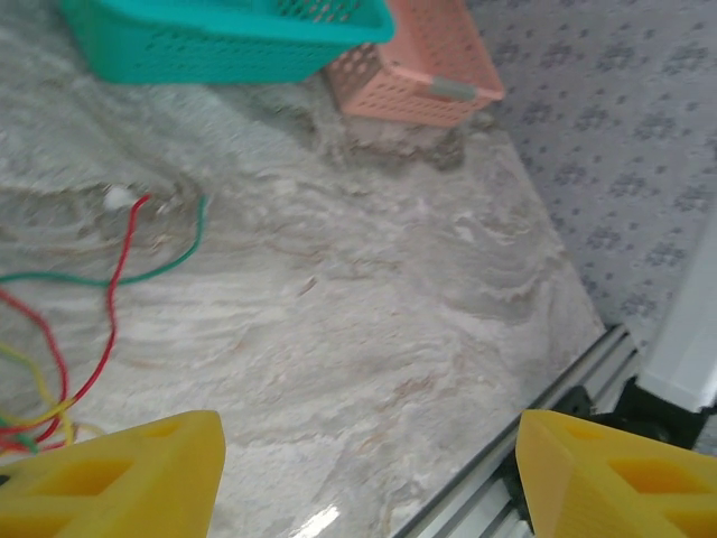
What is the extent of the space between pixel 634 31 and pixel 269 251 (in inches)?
23.91

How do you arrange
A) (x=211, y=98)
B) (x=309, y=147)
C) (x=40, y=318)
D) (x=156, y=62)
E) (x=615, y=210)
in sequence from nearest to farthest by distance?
(x=40, y=318)
(x=156, y=62)
(x=211, y=98)
(x=309, y=147)
(x=615, y=210)

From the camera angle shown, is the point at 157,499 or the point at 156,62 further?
the point at 156,62

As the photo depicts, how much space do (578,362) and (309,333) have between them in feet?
1.316

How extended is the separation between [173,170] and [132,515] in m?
0.305

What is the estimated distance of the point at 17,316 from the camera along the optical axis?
23.6cm

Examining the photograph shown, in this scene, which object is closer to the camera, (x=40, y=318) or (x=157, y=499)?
(x=157, y=499)

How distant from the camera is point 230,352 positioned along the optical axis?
0.986 ft

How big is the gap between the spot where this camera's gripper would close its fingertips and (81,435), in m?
0.216

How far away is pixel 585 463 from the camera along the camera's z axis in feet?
0.222

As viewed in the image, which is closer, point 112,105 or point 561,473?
point 561,473

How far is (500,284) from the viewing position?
0.527 m

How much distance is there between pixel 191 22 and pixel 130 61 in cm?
7.4

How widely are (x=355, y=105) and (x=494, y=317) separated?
276 millimetres

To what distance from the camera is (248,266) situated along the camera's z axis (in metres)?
0.333

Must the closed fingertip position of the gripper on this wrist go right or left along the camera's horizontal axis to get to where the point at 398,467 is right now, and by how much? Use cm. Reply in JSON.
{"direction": "right", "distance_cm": 2.6}

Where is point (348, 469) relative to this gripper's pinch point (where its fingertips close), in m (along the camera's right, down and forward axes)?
(-0.012, 0.111, 0.228)

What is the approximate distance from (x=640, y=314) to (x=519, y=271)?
26.6 centimetres

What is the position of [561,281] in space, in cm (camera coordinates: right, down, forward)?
(28.1, 1.7, 62.2)

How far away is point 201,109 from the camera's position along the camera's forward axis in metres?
0.359

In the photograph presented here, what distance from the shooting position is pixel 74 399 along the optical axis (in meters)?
0.215

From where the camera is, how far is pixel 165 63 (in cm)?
31.0

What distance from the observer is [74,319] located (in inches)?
9.92

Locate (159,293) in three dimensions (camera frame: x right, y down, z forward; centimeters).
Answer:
(-13.4, 1.5, 28.6)

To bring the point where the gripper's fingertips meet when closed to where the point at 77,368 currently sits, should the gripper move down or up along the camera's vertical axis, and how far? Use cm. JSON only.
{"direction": "down", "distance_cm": 2.0}

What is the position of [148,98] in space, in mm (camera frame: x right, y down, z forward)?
(-165, -131, 333)

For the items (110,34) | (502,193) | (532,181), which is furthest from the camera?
(532,181)
